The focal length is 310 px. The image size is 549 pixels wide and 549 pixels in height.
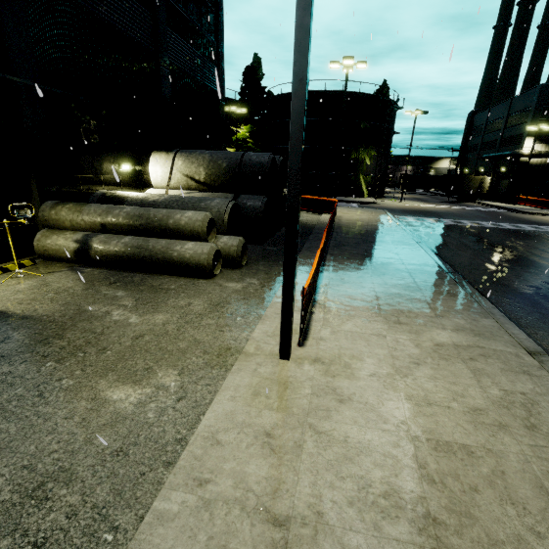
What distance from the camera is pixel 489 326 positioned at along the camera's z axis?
6.49m

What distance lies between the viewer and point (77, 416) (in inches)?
156

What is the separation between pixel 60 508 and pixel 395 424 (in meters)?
3.64

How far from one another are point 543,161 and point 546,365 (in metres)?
52.9

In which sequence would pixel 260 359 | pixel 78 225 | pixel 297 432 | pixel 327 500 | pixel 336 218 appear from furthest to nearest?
1. pixel 336 218
2. pixel 78 225
3. pixel 260 359
4. pixel 297 432
5. pixel 327 500

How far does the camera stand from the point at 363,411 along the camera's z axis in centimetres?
397

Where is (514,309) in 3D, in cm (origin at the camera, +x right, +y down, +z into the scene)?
(637, 94, 807)

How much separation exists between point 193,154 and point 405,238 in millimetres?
10918

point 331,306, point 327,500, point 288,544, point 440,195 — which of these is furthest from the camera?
point 440,195

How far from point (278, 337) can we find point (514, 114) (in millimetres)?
60395

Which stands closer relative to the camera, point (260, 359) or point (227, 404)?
point (227, 404)

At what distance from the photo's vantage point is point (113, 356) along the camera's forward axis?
5.25 meters

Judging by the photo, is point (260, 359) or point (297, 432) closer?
point (297, 432)

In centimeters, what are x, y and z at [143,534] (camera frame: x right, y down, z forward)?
(-109, 217, 255)

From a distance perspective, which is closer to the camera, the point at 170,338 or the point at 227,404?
the point at 227,404

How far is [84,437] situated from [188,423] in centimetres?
117

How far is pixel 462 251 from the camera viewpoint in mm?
14435

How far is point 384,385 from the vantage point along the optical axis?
177 inches

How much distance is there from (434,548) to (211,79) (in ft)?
84.5

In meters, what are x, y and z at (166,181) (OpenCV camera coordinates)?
(-4.91, -4.23, 14.74)

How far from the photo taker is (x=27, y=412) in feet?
13.2

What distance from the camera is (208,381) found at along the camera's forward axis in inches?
186

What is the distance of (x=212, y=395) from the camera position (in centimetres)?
440
